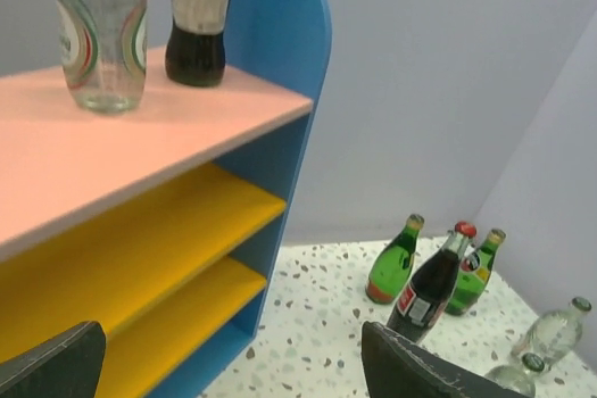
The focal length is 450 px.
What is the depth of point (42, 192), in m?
0.27
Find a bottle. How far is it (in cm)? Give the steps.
Location: (425, 295)
Edge pixels: (417, 270), (452, 288)
Size in the image = √((452 - 417)² + (288 - 270)²) = 39 px
Physical size ≈ 5.3 cm
Distance from the camera = focal length × physical size / size in the image = 450 × 5.3 / 39 = 61.2 cm
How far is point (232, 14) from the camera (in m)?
0.48
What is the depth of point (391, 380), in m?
0.12
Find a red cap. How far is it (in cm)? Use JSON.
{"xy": [466, 229], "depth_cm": 56.5}
